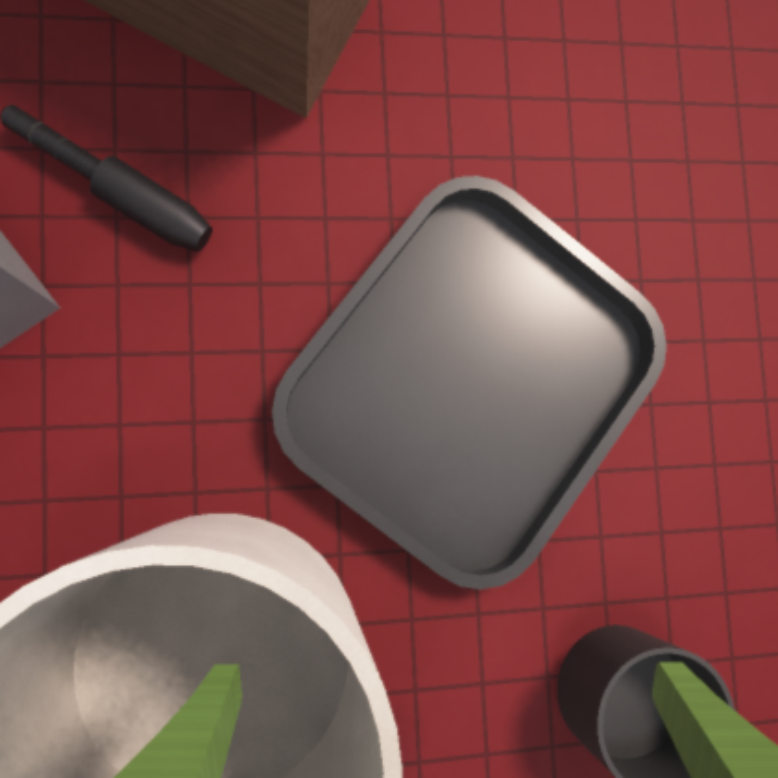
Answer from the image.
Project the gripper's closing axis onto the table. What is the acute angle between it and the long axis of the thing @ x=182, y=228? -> 32 degrees
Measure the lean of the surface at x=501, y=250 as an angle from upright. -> 90 degrees
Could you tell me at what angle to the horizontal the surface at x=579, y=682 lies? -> 89 degrees
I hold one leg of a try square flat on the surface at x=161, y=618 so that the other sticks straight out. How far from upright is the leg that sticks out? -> 0 degrees
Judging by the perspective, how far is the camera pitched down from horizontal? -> 79 degrees
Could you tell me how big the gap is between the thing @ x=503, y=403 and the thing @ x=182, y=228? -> 1.6 in
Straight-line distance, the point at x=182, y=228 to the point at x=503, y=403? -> 4.0 in
